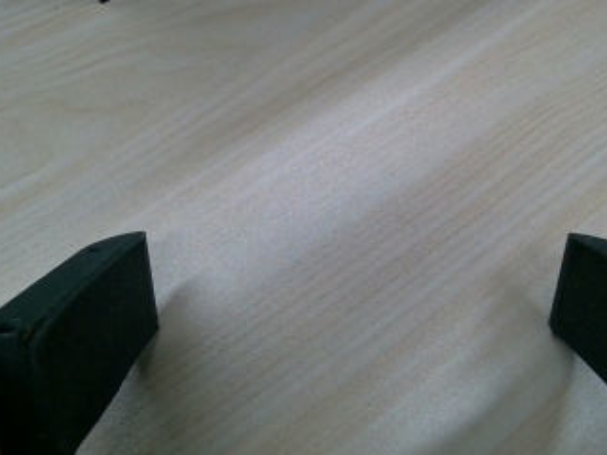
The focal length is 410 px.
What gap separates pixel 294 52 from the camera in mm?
140

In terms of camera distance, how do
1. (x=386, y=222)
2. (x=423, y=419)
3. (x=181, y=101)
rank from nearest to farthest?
1. (x=423, y=419)
2. (x=386, y=222)
3. (x=181, y=101)

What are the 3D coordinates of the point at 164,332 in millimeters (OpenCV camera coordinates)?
(-34, 26, 103)

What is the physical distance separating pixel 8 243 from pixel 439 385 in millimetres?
119

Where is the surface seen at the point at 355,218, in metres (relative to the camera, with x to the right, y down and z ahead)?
(0.014, -0.002, 0.114)

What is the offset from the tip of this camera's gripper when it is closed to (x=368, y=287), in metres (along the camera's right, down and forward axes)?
(0.004, 0.008, -0.008)

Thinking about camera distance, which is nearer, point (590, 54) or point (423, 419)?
point (423, 419)

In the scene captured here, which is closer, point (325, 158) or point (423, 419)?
point (423, 419)

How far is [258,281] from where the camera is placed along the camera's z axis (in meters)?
0.11

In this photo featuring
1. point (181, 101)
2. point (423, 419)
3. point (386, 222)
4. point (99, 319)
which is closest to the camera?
point (99, 319)

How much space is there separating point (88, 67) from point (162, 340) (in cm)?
9.8

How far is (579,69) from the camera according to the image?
0.13 metres

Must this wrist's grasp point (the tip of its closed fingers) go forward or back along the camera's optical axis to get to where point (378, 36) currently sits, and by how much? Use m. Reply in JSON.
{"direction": "forward", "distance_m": 0.029}

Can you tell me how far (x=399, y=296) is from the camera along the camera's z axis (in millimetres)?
104

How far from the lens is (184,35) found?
0.477ft

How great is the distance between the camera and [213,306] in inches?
4.14

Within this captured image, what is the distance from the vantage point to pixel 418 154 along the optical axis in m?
0.12

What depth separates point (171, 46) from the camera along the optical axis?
0.14 metres

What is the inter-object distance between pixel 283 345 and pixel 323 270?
0.02 metres

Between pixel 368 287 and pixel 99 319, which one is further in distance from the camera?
pixel 368 287

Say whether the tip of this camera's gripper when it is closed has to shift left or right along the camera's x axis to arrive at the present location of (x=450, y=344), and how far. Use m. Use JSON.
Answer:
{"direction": "right", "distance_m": 0.023}

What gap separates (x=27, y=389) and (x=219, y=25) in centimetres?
13.0

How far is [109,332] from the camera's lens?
72 millimetres

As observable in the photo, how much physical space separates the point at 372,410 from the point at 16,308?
2.87 inches

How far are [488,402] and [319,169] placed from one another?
74mm

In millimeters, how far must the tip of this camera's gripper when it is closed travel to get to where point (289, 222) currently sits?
19

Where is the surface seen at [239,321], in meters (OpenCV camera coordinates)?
(-0.016, 0.023, 0.103)
